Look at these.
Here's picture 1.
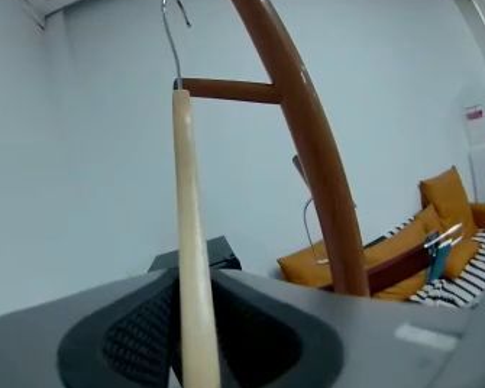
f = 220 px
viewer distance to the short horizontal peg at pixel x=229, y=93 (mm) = 171
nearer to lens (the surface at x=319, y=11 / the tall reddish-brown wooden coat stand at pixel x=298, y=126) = tall reddish-brown wooden coat stand at pixel x=298, y=126
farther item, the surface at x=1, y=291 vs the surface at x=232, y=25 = surface at x=232, y=25
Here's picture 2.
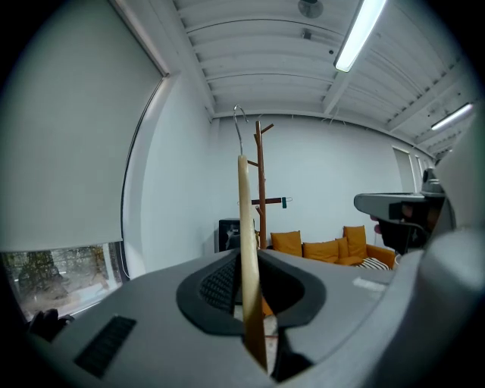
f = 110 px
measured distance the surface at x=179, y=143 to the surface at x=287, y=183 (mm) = 1453
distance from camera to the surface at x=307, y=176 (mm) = 1576
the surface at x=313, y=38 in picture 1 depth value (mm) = 1219
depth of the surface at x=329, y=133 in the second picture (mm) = 1606
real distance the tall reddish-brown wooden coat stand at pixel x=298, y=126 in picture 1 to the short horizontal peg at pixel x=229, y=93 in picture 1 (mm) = 63
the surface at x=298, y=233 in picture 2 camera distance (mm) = 1392
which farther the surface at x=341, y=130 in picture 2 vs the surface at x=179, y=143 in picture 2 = surface at x=341, y=130 in picture 2
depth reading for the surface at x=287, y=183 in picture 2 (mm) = 1597
